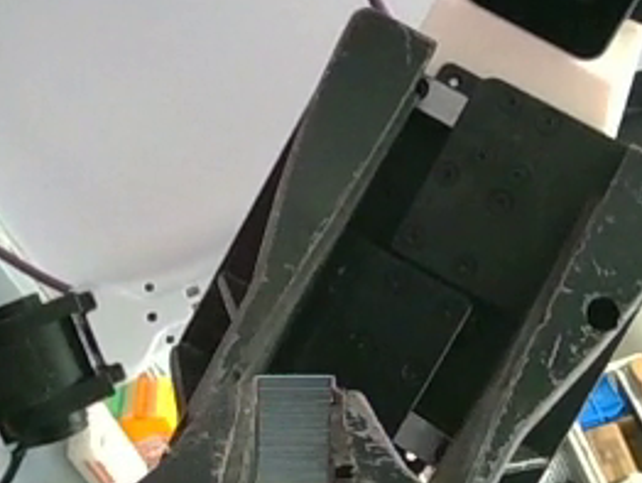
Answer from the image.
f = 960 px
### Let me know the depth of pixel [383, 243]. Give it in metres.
The depth is 0.250 metres.

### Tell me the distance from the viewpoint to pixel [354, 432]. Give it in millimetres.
Approximately 118 millimetres.

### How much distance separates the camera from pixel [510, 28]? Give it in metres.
Pixel [510, 28] sits about 0.256 metres away.

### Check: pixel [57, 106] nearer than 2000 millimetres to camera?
Yes

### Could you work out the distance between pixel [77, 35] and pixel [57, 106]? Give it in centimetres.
Estimated: 7.3 centimetres.

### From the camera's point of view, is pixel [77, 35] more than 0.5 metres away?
Yes

